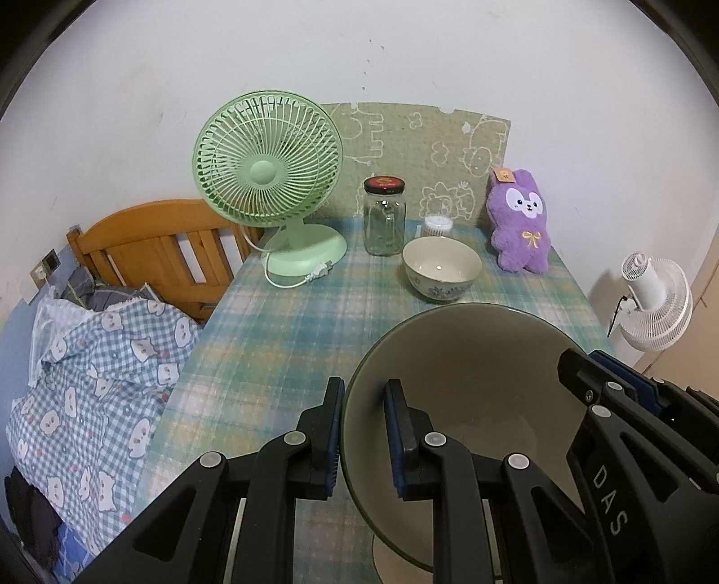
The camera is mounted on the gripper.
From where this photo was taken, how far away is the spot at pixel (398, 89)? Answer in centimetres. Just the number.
39.5
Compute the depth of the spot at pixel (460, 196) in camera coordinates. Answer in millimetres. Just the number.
545
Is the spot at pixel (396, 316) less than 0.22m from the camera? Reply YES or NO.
NO
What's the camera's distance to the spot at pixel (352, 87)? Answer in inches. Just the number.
15.7
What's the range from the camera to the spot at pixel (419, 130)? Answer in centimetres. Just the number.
45.4
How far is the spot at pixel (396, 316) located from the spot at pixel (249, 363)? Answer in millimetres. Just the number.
223
